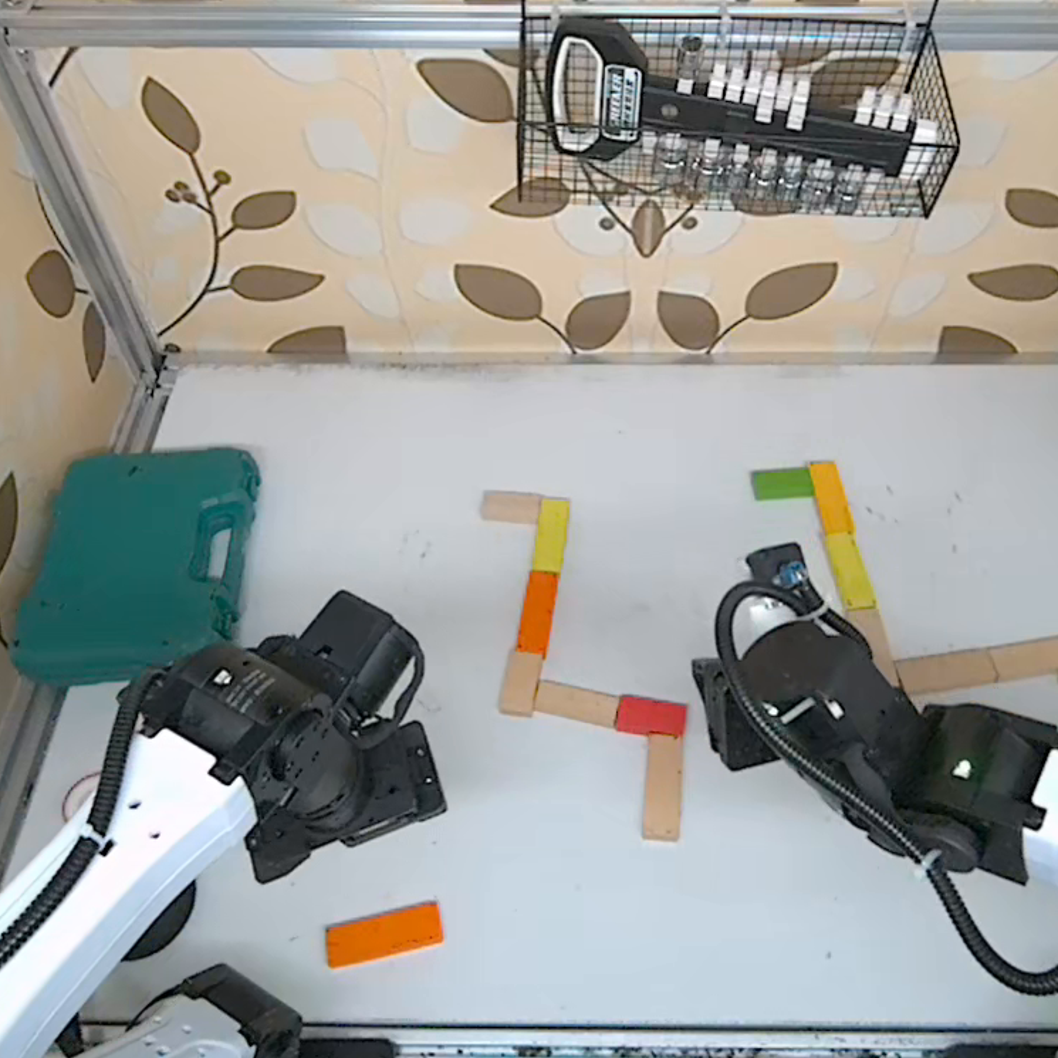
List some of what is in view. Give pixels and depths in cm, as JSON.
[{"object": "wooden block pair", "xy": [564, 700], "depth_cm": 94.5}, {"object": "orange-yellow block", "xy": [828, 483], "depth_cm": 110.1}, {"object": "orange block", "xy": [415, 928], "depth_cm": 83.0}]
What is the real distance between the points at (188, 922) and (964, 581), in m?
0.769
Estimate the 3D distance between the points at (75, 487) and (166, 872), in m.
0.687
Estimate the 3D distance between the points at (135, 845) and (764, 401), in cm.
86.9
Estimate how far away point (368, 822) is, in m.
0.671
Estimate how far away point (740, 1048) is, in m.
0.781
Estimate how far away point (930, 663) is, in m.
0.965
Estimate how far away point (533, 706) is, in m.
0.944
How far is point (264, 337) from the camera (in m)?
1.251
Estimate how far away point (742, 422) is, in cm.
119.5
